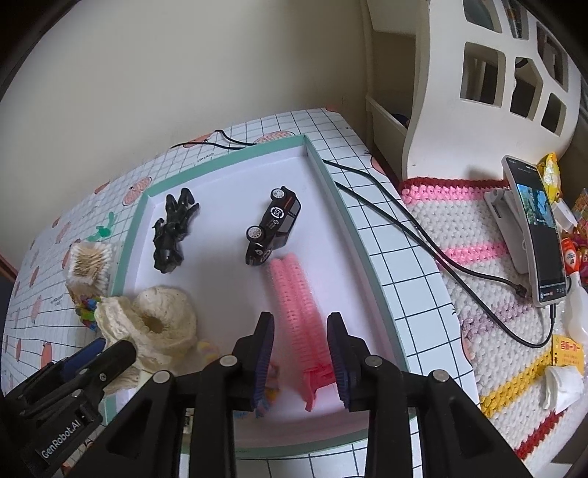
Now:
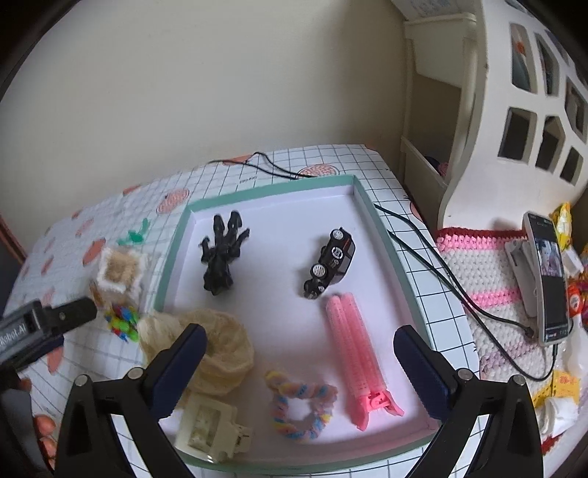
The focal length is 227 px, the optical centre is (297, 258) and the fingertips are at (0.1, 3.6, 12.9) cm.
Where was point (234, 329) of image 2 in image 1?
[179, 305]
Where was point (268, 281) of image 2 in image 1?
[215, 253]
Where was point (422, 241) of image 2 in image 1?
[384, 194]
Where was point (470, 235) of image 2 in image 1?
[441, 185]
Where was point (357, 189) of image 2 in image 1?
[308, 148]
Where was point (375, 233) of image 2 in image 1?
[327, 190]
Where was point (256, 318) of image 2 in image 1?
[201, 292]
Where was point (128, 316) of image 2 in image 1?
[93, 306]
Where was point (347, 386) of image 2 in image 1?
[293, 358]
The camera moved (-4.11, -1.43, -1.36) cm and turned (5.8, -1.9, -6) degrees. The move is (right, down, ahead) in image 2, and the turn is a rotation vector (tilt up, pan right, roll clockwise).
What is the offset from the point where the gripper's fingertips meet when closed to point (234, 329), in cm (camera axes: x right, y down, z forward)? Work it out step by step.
In image 1: (179, 305)
Lens distortion: too large to triangulate
Depth by eye ~ 17.3 cm
Right of the camera ~ -5.1 cm
Down from the camera ~ 5.7 cm
Offset = (right, down, depth) - fingertips = (-5.1, 5.7, 17.3) - (0.1, 3.6, 12.9) = (-5.2, 2.1, 4.4) cm
Between the fingers? no
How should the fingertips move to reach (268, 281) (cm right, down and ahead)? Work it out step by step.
In image 1: (215, 253)
Lens distortion: too large to triangulate
Depth by eye ~ 20.8 cm
Right of the camera = (x - centre x) * depth / focal length = (268 - 297) * 20.8 / 227 = -2.7 cm
Down from the camera = (y - centre y) * depth / focal length = (281 - 258) * 20.8 / 227 = 2.1 cm
Offset = (right, down, depth) - fingertips = (-2.7, 2.1, 20.8) - (0.1, 3.6, 12.9) = (-2.8, -1.5, 7.9) cm
Between the fingers? no
